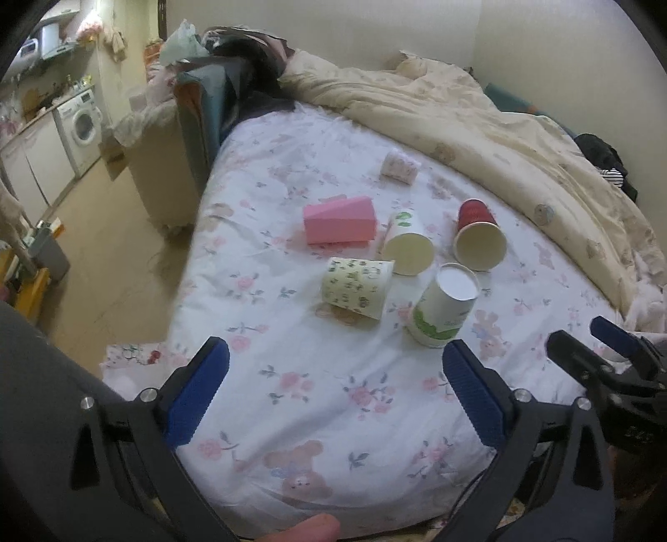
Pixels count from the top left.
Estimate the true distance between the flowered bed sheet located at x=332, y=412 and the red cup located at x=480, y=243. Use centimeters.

That's roughly 30.4cm.

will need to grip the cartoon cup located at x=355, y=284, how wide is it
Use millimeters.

Probably around 69mm.

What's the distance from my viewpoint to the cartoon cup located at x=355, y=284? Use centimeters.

I'd estimate 26.0cm.

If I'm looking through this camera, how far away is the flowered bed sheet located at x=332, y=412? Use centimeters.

The flowered bed sheet located at x=332, y=412 sits about 21.2cm away.

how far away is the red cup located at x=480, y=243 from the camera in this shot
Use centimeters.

Depth: 33.7cm.

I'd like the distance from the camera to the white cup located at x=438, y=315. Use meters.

The camera is 0.246m from the white cup located at x=438, y=315.

